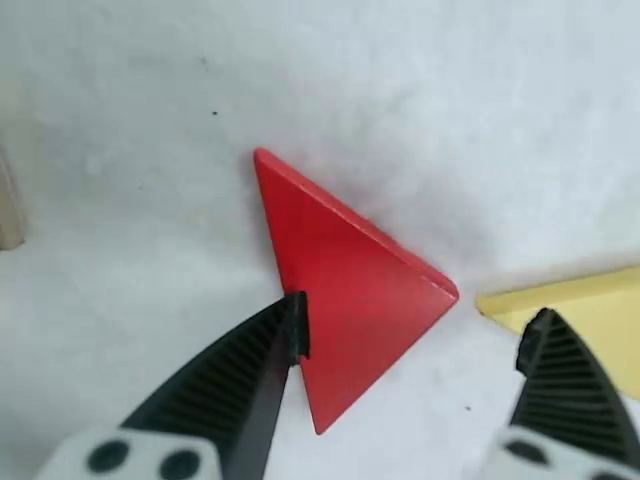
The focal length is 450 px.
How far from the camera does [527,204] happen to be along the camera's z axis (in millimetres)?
123

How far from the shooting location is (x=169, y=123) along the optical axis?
0.384 ft

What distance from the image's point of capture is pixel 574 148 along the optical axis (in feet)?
0.380

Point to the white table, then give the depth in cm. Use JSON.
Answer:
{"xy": [400, 79], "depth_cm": 11.0}

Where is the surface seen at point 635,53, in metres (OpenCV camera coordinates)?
(0.075, -0.042, 0.106)

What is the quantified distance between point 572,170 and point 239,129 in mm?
87

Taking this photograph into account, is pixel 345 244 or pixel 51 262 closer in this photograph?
pixel 345 244

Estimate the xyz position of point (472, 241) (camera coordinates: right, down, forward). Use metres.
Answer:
(0.045, 0.002, 0.128)

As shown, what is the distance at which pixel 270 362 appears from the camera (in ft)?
0.336

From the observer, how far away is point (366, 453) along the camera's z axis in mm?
169

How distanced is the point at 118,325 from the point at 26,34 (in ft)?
0.282

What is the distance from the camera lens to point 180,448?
0.075 metres

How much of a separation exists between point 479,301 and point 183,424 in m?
0.090

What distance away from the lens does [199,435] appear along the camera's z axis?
81mm

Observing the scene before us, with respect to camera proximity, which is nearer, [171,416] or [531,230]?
[171,416]

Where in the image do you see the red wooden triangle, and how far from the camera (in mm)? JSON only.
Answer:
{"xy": [349, 290], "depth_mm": 122}

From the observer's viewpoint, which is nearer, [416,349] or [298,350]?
[298,350]

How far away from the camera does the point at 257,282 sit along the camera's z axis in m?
0.137
